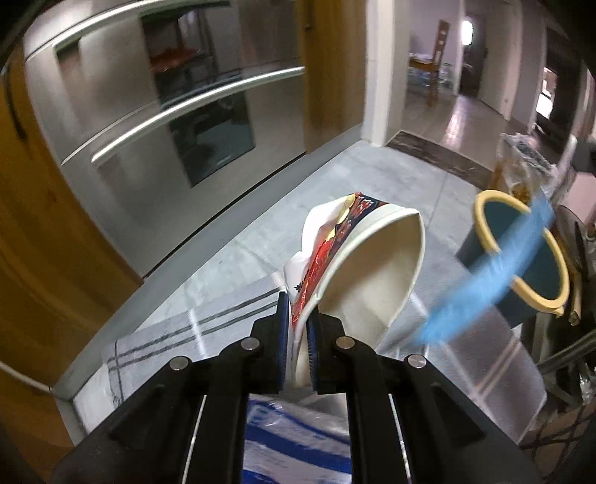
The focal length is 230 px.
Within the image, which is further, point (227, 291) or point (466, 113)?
point (466, 113)

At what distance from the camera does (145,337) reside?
9.03 inches

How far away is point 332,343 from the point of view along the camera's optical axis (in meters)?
0.081

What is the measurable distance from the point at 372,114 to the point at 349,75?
24.8 centimetres

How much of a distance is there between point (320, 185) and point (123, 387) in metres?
0.752

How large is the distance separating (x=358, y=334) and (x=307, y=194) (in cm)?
63.4

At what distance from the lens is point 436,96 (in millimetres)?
1648

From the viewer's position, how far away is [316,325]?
9.1cm

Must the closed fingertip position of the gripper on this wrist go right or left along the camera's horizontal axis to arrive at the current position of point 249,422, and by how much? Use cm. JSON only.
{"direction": "left", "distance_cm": 3.9}

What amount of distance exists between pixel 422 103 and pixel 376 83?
1254mm

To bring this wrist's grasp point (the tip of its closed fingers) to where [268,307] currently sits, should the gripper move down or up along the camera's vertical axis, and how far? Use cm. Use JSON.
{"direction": "down", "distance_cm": 3.7}

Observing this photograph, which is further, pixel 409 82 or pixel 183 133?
pixel 409 82

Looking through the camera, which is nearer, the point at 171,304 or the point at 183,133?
the point at 183,133

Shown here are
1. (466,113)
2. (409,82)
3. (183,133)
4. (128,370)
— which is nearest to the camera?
(128,370)

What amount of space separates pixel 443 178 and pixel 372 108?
420 mm

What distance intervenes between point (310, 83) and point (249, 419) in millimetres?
723

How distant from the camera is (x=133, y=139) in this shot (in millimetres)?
257

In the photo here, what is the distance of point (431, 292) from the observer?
24.3cm

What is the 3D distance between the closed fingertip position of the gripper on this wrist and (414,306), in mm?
180

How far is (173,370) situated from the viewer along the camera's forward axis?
0.062 m

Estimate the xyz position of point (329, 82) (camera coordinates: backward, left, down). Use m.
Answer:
(-0.594, -0.112, -0.517)

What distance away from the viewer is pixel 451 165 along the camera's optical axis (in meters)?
0.832

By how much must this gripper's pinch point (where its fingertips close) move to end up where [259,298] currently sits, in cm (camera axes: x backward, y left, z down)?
(-13.0, 4.1, 2.8)

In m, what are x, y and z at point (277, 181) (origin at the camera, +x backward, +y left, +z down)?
(-0.666, 0.051, -0.186)

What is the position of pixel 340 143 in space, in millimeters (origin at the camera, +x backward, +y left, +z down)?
(-846, -183, -405)

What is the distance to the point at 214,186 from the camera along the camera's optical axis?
48.9cm

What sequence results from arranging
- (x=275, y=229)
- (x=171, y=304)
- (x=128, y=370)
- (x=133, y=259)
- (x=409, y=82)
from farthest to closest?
(x=409, y=82) > (x=275, y=229) > (x=171, y=304) > (x=133, y=259) > (x=128, y=370)
